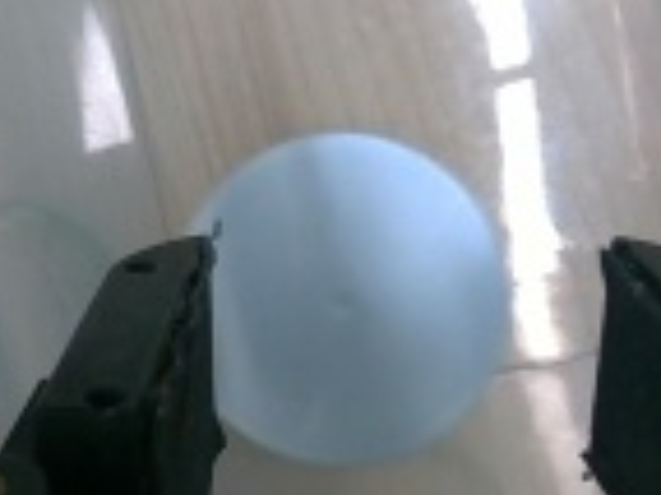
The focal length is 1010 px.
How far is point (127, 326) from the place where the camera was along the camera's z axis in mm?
85

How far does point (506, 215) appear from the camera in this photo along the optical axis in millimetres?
176

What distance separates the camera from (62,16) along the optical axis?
173mm

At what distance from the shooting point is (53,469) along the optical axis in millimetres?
72

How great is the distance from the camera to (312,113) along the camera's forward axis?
0.174m

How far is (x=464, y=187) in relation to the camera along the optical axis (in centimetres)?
17.5

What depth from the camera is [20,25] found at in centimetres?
17.3

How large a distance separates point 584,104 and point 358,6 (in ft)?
0.140

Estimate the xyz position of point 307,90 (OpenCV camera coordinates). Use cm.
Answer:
(-0.4, -2.7, 17.4)

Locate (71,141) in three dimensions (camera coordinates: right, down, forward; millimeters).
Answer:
(-45, -18, 175)

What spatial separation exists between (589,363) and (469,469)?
28 mm

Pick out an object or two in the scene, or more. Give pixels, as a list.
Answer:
- pale blue ball [348,298]

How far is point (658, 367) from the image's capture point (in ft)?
0.283
